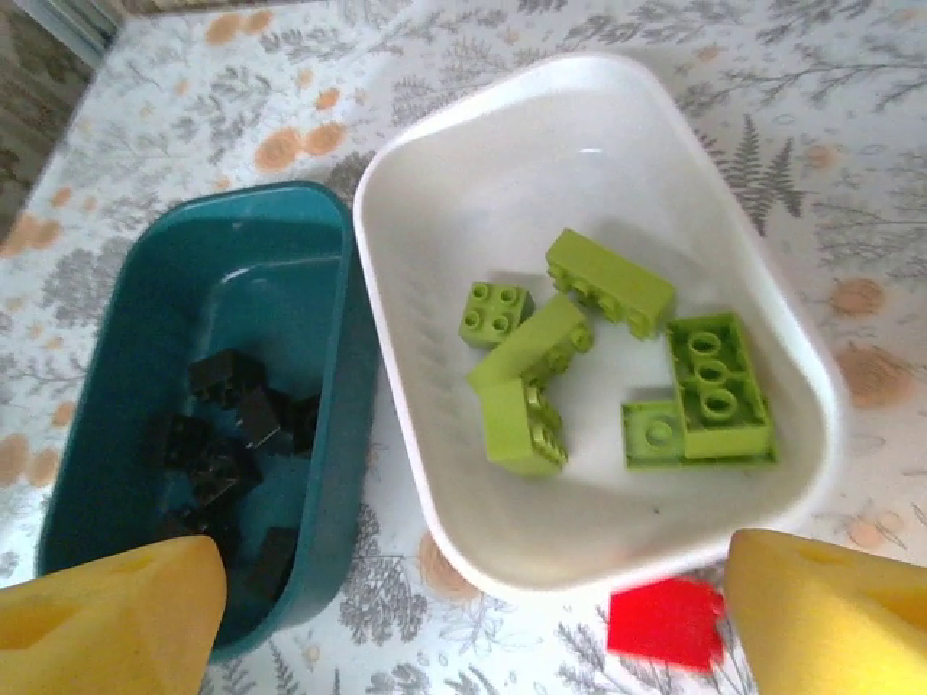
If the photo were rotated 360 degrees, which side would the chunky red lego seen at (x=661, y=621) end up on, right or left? right
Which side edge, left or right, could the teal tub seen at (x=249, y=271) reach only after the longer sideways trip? right
